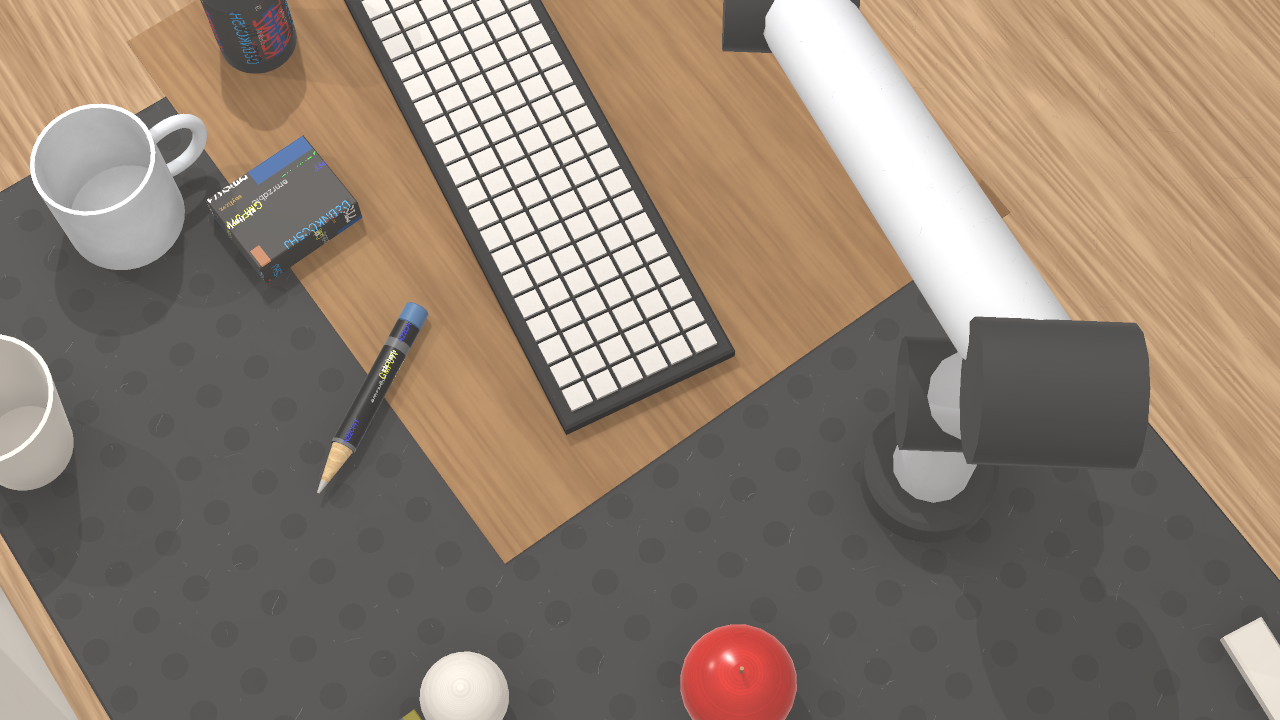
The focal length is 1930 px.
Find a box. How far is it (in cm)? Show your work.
Location: (284, 209)
Opposite edges: (234, 243), (334, 174)
Size in pixels = sqrt((334 - 234)**2 + (243 - 174)**2) = 121 px
Real size ~ 8.6 cm
Depth = focal length * real size / size in pixels = 1930 * 8.6 / 121 = 137.2 cm
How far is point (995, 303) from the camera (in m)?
0.898
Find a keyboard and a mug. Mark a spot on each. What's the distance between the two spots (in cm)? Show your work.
Keyboard: pixel (545, 200), depth ~ 137.0 cm
Mug: pixel (105, 173), depth ~ 139.0 cm
Offset across the image ~ 31.9 cm
Depth offset = 139.0 - 137.0 = 2.0 cm
Straight-line distance = sqrt(offset across the image**2 + depth offset**2) = sqrt(31.9**2 + 2.0**2) = 32.0 cm
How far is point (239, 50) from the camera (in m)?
1.392
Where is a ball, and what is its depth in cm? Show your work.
Location: (464, 689)
Opposite edges: (421, 686), (507, 686)
Size in pixels = 507 - 421 = 86 px
Real size ~ 5.4 cm
Depth = focal length * real size / size in pixels = 1930 * 5.4 / 86 = 121.2 cm
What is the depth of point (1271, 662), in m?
1.255
